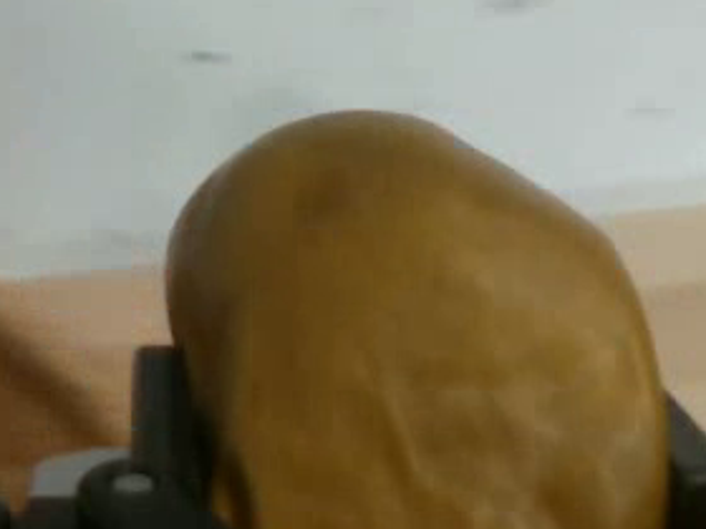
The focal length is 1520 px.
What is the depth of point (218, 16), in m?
0.423
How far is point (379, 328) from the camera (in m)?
0.145
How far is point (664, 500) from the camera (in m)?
0.142
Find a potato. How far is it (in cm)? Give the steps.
Pixel: (422, 361)
Edge pixels: (195, 385), (664, 385)
Apparent size = 664 − 195 = 469 px
Real size ≈ 4.5 cm
Depth = focal length × real size ÷ apparent size = 1520 × 4.5 ÷ 469 = 14.6 cm
